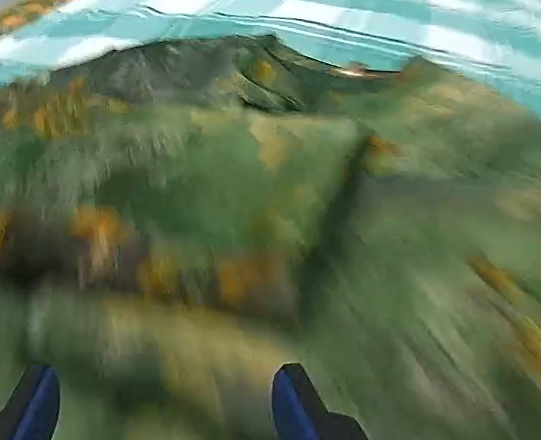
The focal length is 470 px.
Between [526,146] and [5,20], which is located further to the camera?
[5,20]

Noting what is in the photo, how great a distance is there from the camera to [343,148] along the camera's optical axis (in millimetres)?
237

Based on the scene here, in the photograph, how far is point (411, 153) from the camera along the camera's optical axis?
0.836 feet

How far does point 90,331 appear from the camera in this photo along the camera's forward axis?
0.171 metres

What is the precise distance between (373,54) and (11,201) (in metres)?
0.351

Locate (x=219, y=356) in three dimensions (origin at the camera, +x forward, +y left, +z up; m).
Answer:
(0.156, 0.017, -0.047)

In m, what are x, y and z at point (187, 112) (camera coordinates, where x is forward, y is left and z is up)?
(0.275, 0.049, 0.065)

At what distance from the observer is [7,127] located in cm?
27.7

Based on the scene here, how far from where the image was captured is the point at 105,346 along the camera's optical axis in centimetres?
16.5

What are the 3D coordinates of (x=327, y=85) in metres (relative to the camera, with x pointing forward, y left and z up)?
(0.349, -0.046, 0.102)

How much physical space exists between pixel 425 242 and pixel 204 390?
0.365ft

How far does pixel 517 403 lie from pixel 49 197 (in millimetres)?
226

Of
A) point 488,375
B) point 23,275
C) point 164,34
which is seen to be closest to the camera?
point 488,375

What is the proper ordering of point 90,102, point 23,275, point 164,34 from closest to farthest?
point 23,275 < point 90,102 < point 164,34

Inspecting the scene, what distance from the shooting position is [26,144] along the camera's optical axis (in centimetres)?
25.7

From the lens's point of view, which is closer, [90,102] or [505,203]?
[505,203]

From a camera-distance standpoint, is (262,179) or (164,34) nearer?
(262,179)

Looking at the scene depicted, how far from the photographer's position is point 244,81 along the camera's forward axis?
331 millimetres

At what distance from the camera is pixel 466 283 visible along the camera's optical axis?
0.583 feet

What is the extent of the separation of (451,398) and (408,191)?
10.7 centimetres

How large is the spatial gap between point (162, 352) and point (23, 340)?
0.069m

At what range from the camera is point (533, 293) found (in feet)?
0.565

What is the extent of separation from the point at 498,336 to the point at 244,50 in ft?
0.941
